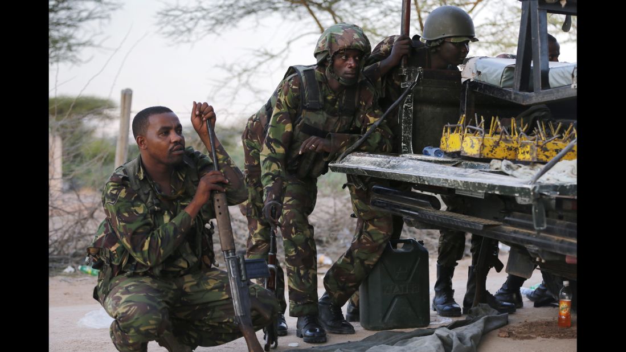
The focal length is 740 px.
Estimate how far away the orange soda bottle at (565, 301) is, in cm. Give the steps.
Edge pixels: (564, 280), (564, 328)
True span ≈ 30.8 cm
Span in the image = 328 − 280 = 48 px
Distance = focal length × true span ÷ span in the image = 740 × 30.8 ÷ 48 = 474.8 cm
